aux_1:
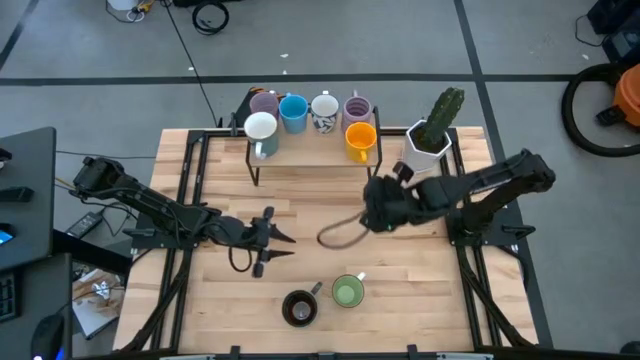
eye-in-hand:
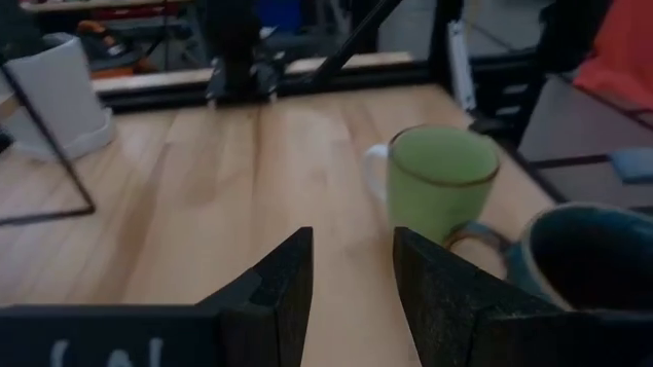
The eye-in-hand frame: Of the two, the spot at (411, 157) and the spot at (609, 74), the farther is the spot at (609, 74).
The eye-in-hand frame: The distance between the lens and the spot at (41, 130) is 326 millimetres.
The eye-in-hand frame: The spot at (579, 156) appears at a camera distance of 2011 millimetres.
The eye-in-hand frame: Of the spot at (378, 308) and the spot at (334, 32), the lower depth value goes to the spot at (378, 308).
